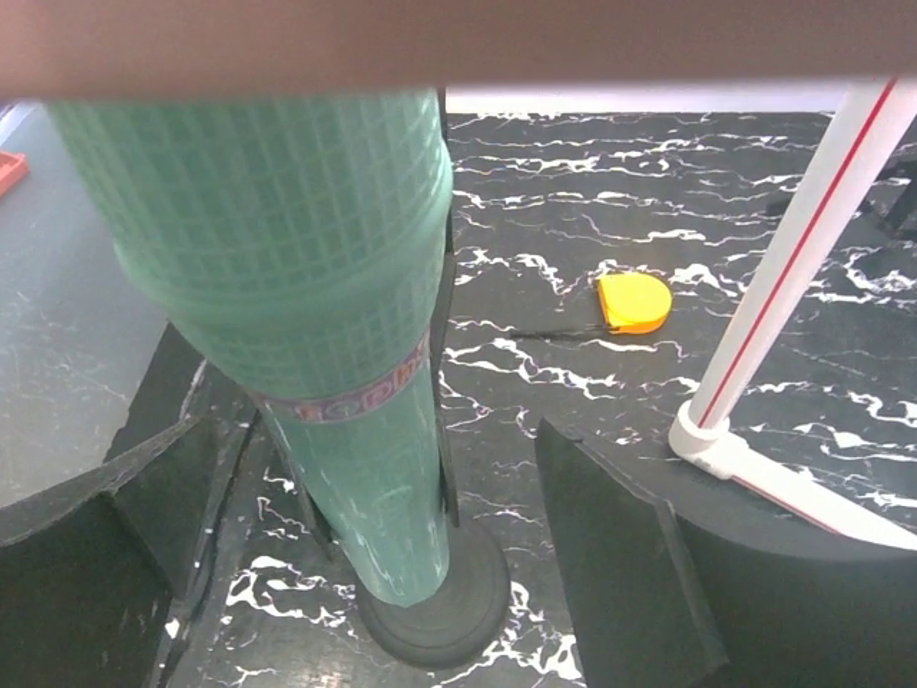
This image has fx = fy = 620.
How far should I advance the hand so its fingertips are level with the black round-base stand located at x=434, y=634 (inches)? 1.7
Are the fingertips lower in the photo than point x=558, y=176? yes
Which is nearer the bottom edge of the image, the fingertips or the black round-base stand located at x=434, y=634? the black round-base stand located at x=434, y=634
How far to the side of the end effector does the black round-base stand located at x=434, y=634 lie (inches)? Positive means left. -1.5
